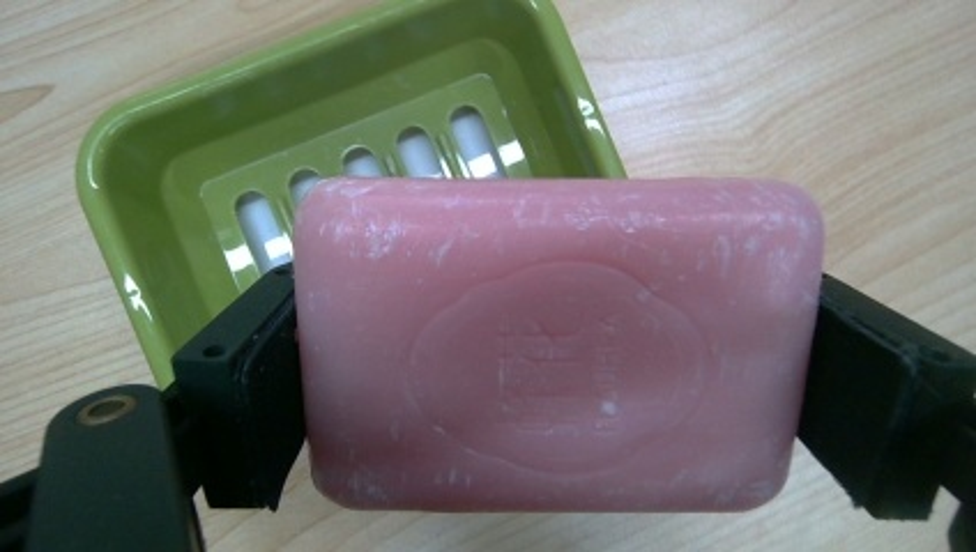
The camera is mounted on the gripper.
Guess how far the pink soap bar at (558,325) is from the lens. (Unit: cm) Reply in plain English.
The distance between the lens and the pink soap bar at (558,325) is 6.9cm.
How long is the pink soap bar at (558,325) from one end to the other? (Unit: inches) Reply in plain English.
The real-world length of the pink soap bar at (558,325) comes to approximately 2.9in.
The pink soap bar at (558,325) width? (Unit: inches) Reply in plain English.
The physical width of the pink soap bar at (558,325) comes out to 1.9in.
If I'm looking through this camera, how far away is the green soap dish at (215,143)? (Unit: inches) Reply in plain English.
Looking through the camera, the green soap dish at (215,143) is about 5.6in away.
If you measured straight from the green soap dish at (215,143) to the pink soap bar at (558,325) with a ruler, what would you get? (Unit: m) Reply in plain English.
The actual distance between the green soap dish at (215,143) and the pink soap bar at (558,325) is close to 0.123m.
